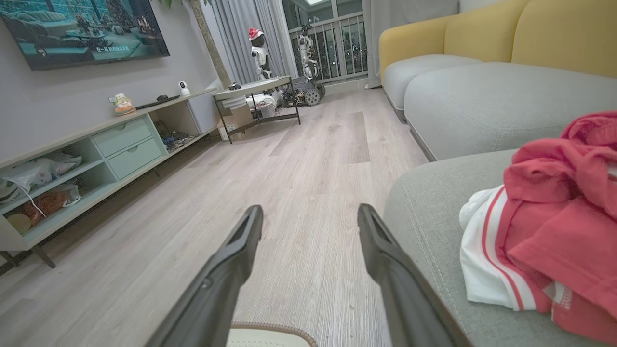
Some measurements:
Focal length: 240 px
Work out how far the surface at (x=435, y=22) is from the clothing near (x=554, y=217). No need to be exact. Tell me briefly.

Somewhere around 292 centimetres.

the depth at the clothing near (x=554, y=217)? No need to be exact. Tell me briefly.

About 19 centimetres from the camera.

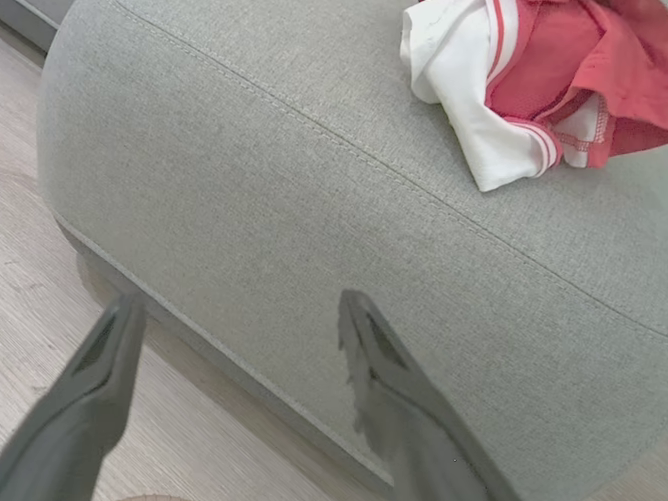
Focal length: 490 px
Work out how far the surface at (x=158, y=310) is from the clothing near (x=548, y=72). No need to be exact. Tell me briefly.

Somewhere around 37 centimetres.

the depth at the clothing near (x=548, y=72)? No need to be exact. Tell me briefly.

About 31 centimetres from the camera.

